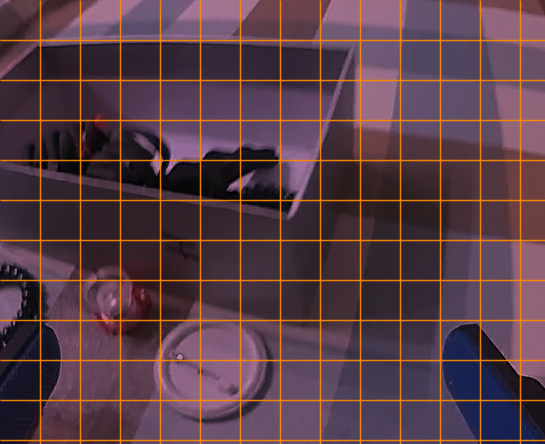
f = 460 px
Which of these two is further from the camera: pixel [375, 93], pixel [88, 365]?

Pixel [375, 93]

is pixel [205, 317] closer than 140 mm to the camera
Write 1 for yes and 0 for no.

0

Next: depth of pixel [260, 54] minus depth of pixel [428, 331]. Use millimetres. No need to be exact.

About 31 mm

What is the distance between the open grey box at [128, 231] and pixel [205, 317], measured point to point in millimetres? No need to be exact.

About 47 mm

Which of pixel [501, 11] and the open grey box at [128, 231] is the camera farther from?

Pixel [501, 11]

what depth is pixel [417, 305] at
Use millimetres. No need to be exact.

About 175 mm

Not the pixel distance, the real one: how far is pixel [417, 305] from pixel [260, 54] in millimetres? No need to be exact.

About 127 mm

